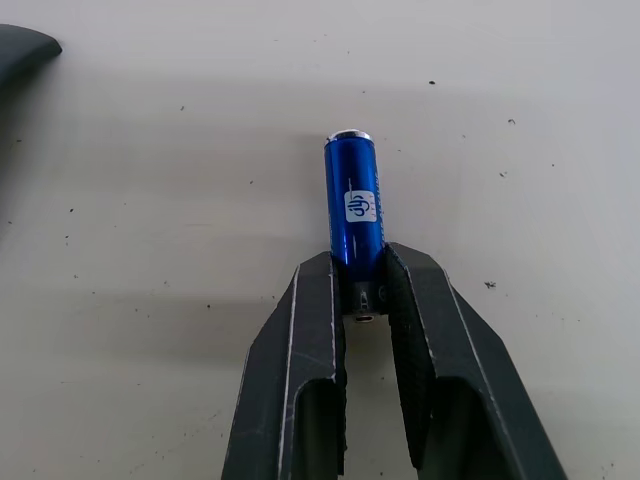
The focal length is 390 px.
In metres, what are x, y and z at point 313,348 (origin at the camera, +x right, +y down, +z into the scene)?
(-0.001, 0.018, 0.063)

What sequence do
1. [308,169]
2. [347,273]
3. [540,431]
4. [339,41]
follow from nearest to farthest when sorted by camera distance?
[540,431] < [347,273] < [308,169] < [339,41]

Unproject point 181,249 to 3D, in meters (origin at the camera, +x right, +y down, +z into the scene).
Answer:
(-0.038, 0.003, 0.107)

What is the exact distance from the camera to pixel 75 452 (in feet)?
0.276

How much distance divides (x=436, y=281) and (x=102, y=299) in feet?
0.272

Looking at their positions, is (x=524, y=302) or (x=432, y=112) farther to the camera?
(x=432, y=112)

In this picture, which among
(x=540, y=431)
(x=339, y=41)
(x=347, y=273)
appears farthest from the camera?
(x=339, y=41)

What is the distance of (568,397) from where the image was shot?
0.302 feet

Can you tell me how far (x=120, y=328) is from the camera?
97mm

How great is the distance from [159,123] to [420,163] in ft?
0.274

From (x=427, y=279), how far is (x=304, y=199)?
48mm

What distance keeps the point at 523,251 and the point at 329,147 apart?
0.062m

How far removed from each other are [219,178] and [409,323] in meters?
0.073

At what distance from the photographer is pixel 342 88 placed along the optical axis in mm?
133

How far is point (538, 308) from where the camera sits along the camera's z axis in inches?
4.02

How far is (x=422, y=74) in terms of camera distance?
0.455 feet

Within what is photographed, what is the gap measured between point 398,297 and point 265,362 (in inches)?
1.26

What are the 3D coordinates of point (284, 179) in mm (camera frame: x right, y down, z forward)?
(-11, -17, 116)

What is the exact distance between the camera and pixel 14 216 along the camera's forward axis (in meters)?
0.109

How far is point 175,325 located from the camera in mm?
98

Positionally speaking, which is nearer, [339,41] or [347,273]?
[347,273]

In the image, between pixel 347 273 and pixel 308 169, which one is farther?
pixel 308 169

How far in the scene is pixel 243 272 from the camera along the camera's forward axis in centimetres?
10.3
